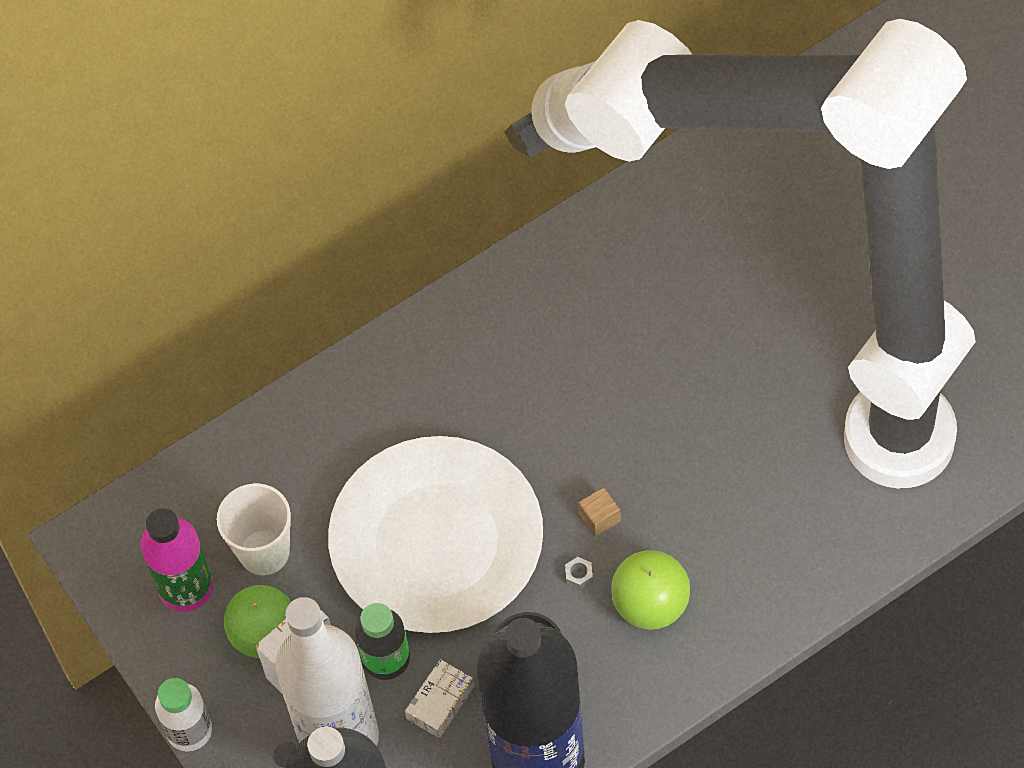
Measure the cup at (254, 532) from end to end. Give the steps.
Real size ≈ 8.9 cm
Opposite edges: (254, 484), (254, 573)
Size in the image = 573 − 484 = 89 px
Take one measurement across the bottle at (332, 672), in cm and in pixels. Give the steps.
Real size ≈ 7.4 cm
Opposite edges: (280, 686), (361, 665)
Size in the image = √((361 − 280)² + (686 − 665)²) = 84 px
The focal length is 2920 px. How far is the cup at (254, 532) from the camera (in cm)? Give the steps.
Depth = focal length × real size ÷ size in the image = 2920 × 8.9 ÷ 89 = 292.0 cm
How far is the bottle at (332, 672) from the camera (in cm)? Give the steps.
Depth = focal length × real size ÷ size in the image = 2920 × 7.4 ÷ 84 = 257.2 cm
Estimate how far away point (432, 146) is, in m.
3.123
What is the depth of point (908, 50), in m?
2.366
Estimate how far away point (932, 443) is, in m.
2.856
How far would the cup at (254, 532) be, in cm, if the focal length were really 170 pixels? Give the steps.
Depth = focal length × real size ÷ size in the image = 170 × 8.9 ÷ 89 = 17.0 cm
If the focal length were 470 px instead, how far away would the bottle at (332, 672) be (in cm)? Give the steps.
Depth = focal length × real size ÷ size in the image = 470 × 7.4 ÷ 84 = 41.4 cm
